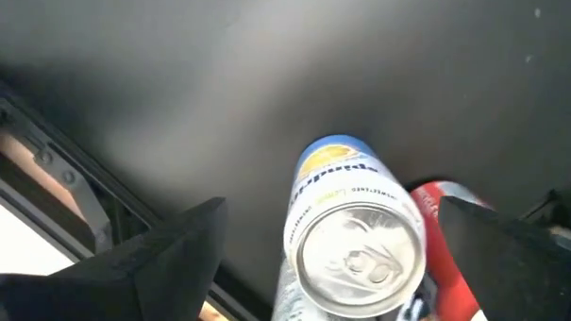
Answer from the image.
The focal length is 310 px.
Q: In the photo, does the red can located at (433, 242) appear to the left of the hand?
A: No.
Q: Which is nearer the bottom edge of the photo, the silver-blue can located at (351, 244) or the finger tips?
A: The silver-blue can located at (351, 244).
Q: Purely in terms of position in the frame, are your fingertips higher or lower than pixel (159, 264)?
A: Higher.
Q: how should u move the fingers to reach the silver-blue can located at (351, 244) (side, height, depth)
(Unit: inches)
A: right by 0.3, down by 0.8 and forward by 0.3
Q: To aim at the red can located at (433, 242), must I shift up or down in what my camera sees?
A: down
